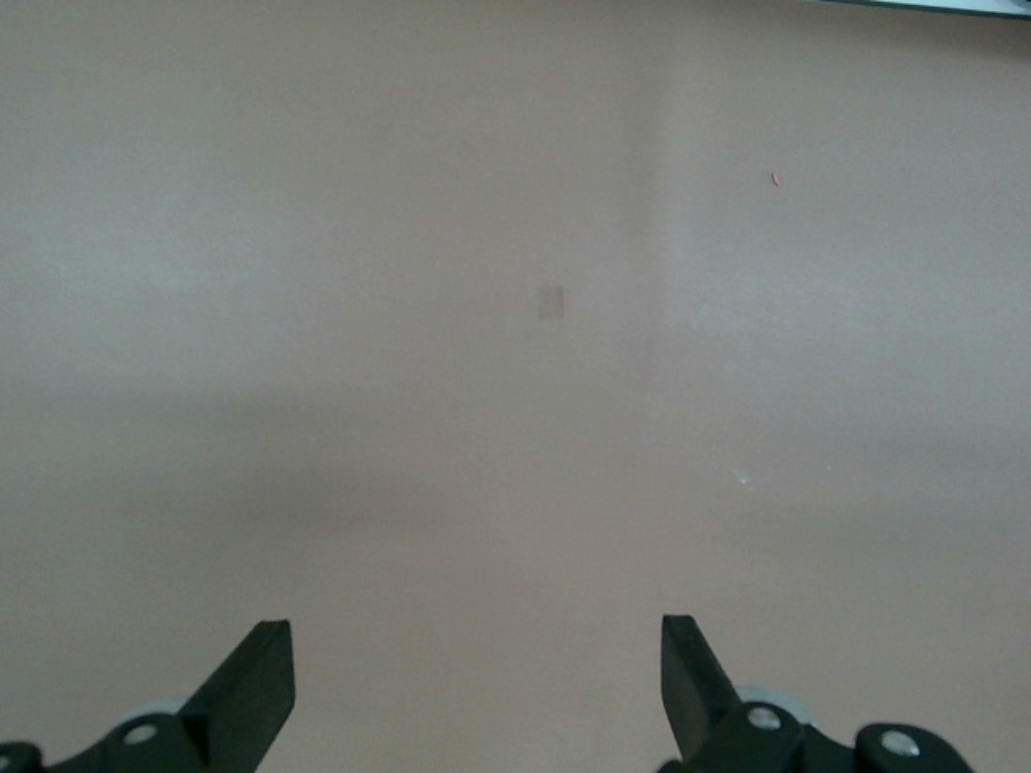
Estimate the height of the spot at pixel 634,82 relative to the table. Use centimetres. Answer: Its height is 0.0 centimetres.
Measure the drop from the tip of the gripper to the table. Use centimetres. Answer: The drop is 40.9 centimetres.
